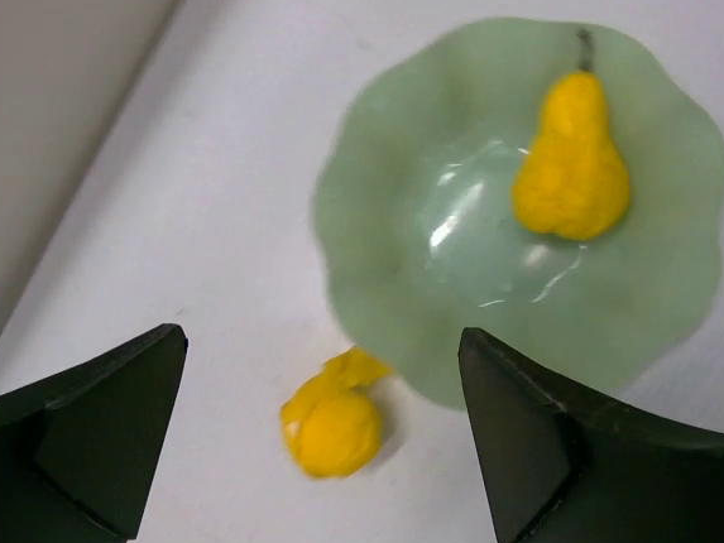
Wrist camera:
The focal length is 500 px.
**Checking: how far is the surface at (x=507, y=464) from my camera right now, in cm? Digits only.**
10.7

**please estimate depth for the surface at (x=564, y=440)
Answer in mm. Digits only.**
80

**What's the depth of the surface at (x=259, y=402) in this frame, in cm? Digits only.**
39.1

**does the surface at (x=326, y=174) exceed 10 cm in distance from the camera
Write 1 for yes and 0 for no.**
1

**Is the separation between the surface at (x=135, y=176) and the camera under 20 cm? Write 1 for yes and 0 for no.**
0

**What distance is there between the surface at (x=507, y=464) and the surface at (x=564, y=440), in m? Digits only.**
0.031

